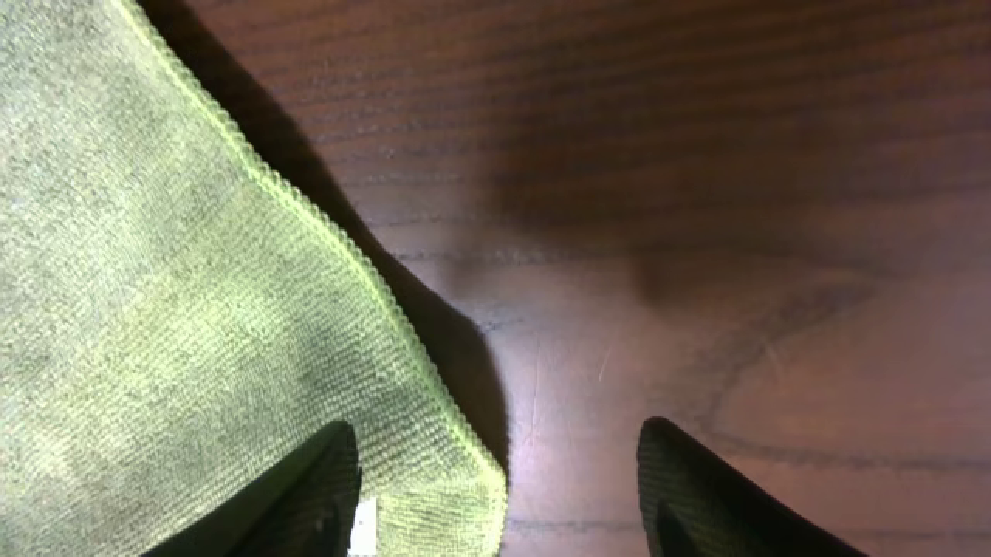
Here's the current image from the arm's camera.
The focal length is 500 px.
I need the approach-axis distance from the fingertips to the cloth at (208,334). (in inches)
Approx. 1.5 inches.

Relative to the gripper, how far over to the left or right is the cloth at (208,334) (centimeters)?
That's 7.3 centimeters to the left.

